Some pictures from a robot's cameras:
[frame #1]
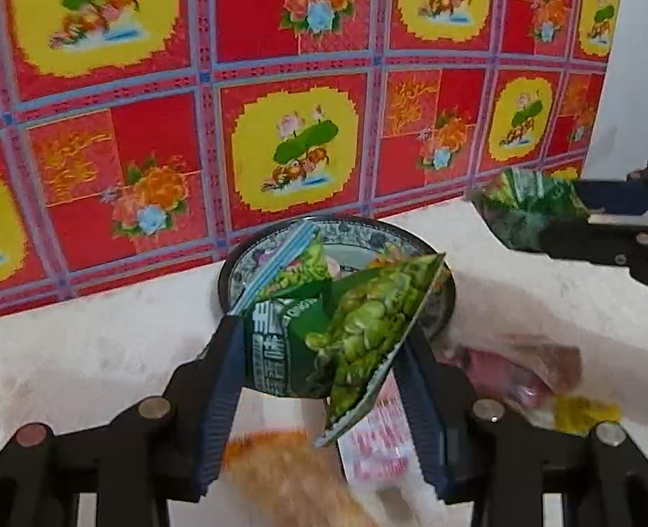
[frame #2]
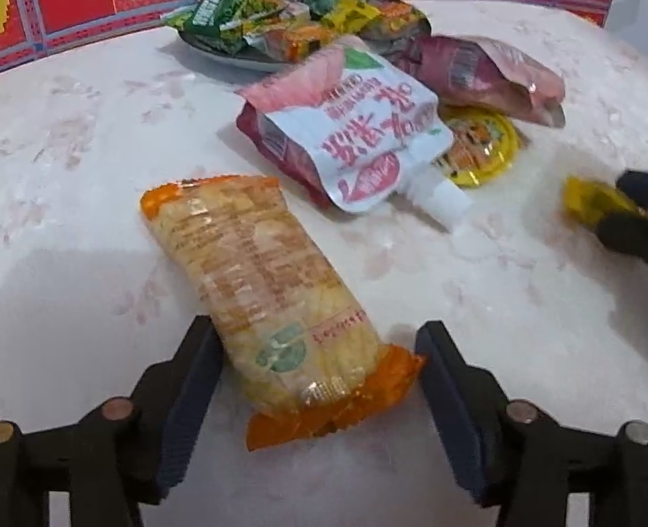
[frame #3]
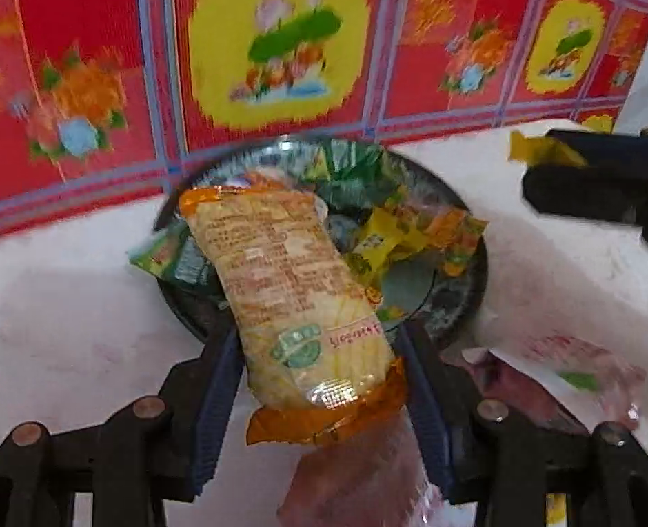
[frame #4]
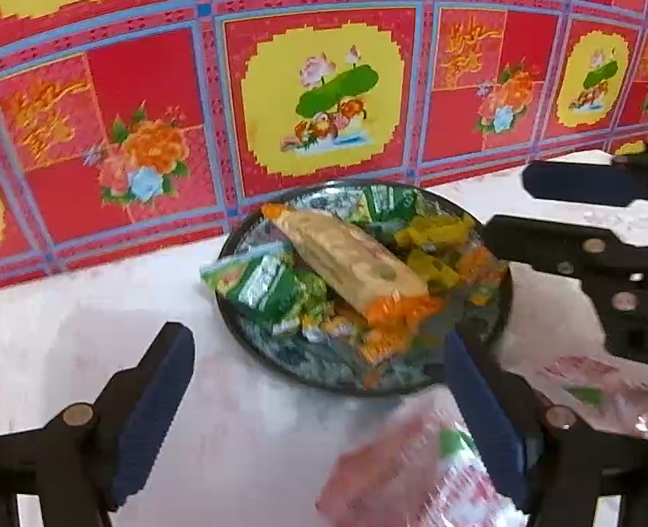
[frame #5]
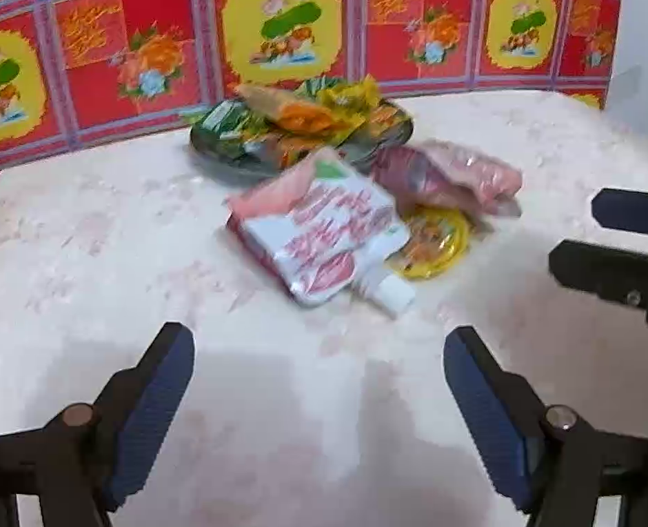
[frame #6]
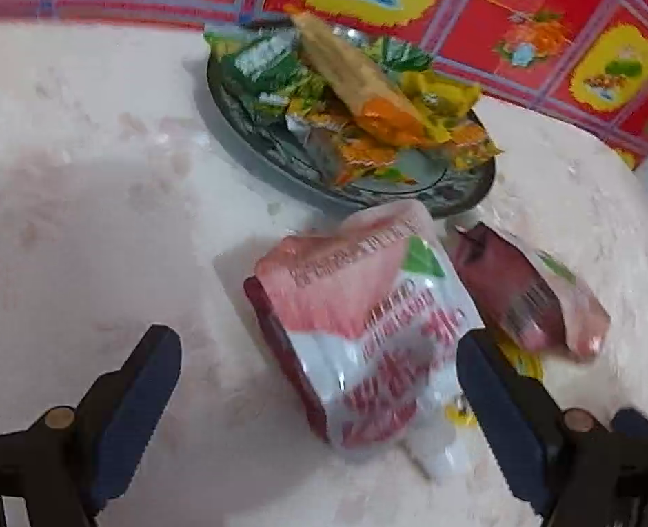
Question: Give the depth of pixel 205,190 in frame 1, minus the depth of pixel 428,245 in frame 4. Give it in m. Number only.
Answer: 0.100

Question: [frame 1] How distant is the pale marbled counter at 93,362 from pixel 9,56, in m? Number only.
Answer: 0.216

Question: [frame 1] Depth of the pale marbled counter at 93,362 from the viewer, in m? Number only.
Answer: 0.256

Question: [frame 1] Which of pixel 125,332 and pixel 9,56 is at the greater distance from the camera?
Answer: pixel 125,332

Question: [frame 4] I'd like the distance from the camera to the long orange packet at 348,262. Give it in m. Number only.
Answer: 0.198

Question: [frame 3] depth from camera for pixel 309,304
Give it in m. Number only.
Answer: 0.116

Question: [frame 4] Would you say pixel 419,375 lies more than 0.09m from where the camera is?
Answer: yes

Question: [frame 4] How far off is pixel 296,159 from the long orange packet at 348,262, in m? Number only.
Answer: 0.121

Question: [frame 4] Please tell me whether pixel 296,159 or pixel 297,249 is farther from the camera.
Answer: pixel 296,159

